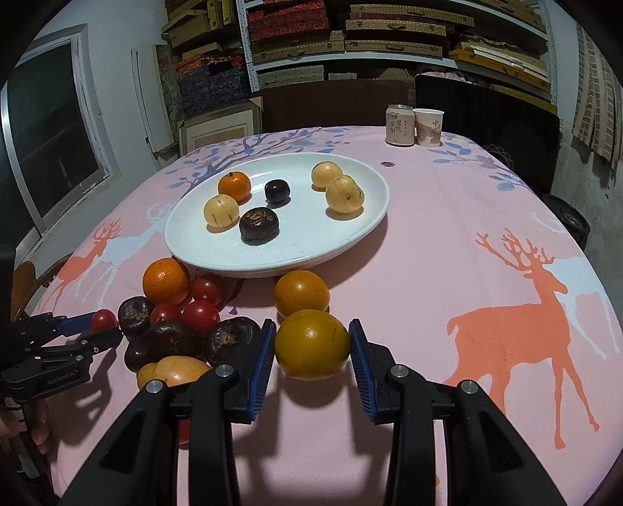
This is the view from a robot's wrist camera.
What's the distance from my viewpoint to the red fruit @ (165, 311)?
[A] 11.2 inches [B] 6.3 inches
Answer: [B] 6.3 inches
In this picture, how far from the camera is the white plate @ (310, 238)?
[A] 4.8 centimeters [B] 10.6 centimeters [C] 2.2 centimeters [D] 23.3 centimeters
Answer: [D] 23.3 centimeters
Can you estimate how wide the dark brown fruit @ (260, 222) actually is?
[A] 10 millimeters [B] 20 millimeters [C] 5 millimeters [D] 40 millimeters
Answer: [D] 40 millimeters
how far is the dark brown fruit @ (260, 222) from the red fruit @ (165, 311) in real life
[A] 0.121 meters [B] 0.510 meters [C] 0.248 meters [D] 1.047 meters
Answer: [A] 0.121 meters
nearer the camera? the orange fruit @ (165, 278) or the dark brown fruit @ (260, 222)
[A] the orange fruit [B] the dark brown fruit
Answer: [A] the orange fruit
